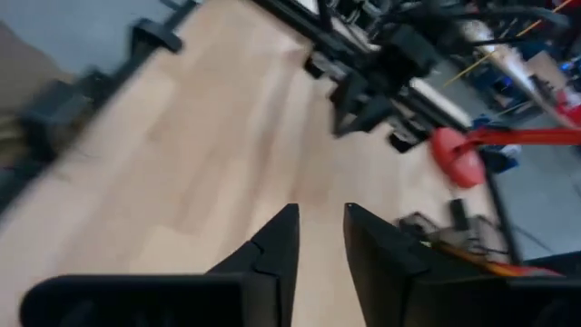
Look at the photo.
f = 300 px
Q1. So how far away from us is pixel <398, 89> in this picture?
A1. Around 35.9 cm.

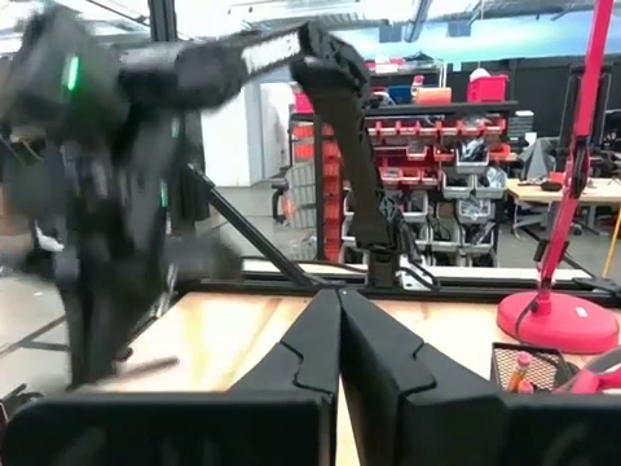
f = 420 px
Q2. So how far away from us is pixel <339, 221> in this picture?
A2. Around 247.7 cm.

